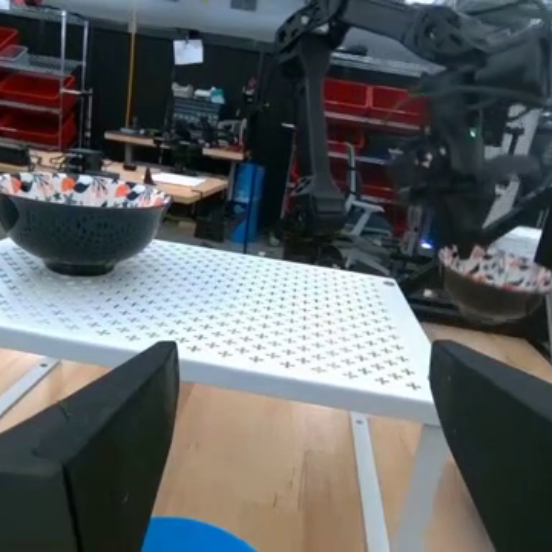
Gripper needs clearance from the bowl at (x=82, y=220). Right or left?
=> right
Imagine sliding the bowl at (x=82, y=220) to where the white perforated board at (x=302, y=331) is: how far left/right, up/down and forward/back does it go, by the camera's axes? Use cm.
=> right 12.9 centimeters / down 6.6 centimeters / forward 0.1 centimeters
